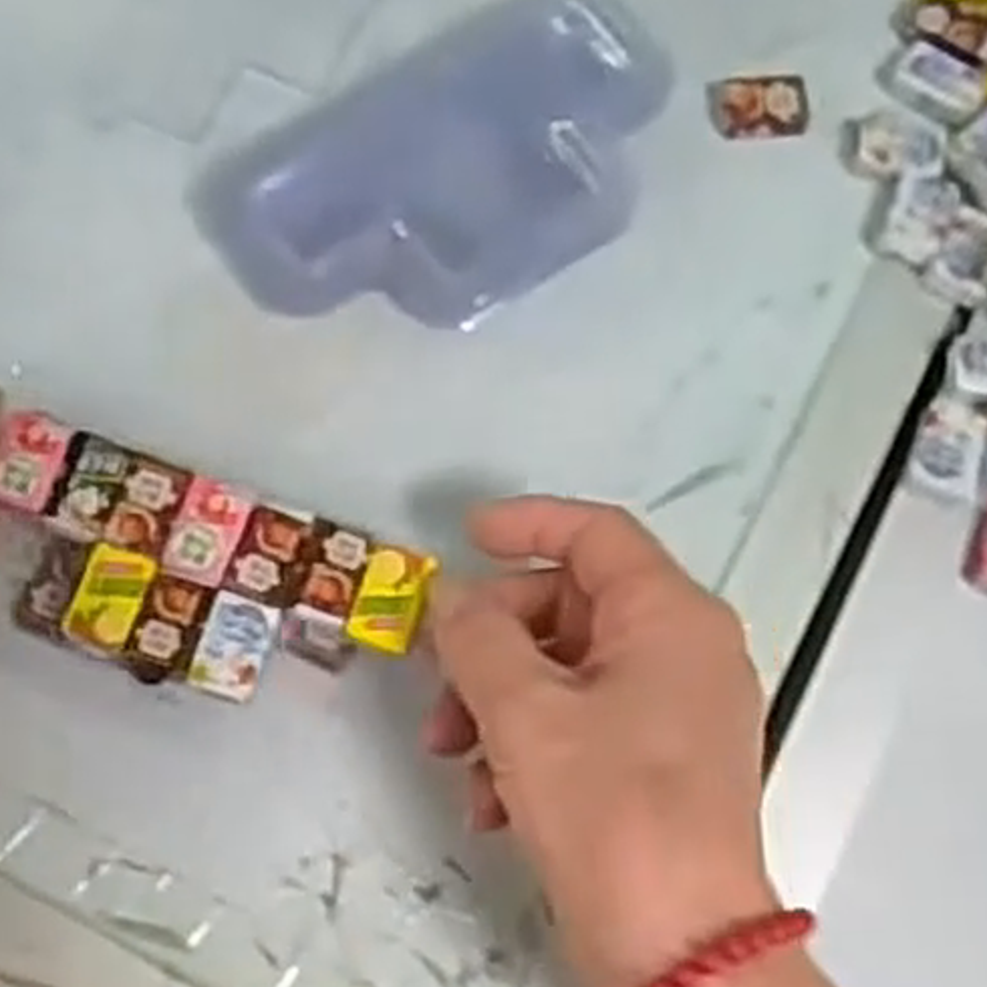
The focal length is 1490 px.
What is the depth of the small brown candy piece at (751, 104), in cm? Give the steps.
Opposite edges: (707, 110), (810, 106)
Real size ≈ 3.1 cm
Size in pixels = √((810 - 707)² + (110 - 106)²) = 103 px
Distance from the camera = focal length × real size / size in pixels = 1490 × 3.1 / 103 = 44.8 cm
